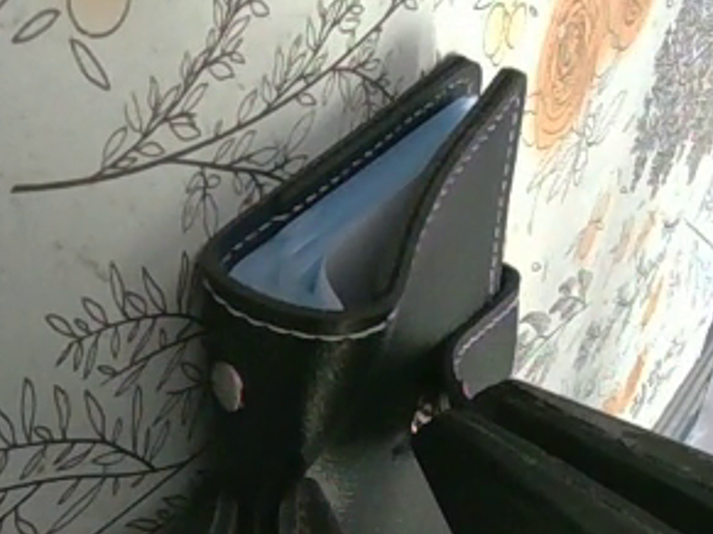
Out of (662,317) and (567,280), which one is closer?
(567,280)

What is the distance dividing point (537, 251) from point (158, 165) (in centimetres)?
15.8

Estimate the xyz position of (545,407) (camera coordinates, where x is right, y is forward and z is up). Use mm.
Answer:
(28, 161, -21)

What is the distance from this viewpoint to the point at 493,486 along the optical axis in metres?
0.150

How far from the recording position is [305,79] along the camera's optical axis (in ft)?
0.446

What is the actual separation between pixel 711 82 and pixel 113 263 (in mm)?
313

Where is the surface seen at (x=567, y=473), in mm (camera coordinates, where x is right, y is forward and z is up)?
(29, 147, -29)

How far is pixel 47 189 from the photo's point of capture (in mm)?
99

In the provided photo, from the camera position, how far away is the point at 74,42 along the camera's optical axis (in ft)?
0.318

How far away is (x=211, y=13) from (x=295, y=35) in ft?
0.059

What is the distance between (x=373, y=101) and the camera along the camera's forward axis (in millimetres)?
155

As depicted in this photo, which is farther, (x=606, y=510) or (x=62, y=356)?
(x=606, y=510)

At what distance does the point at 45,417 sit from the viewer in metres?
0.109

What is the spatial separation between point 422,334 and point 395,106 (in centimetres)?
3.3

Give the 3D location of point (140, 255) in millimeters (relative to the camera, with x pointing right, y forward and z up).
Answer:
(-24, 115, 1)

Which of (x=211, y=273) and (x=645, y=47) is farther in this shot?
(x=645, y=47)

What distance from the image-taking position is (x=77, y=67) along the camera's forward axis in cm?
9.8

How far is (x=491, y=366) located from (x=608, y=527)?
0.052 meters

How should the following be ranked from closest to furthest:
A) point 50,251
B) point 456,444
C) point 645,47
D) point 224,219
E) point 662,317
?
point 50,251 → point 224,219 → point 456,444 → point 645,47 → point 662,317

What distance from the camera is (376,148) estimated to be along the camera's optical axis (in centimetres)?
14.6

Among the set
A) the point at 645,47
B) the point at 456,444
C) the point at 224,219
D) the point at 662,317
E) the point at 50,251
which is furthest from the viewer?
the point at 662,317

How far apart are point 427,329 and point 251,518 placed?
0.121 ft

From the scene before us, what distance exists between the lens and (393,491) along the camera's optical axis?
0.538 feet
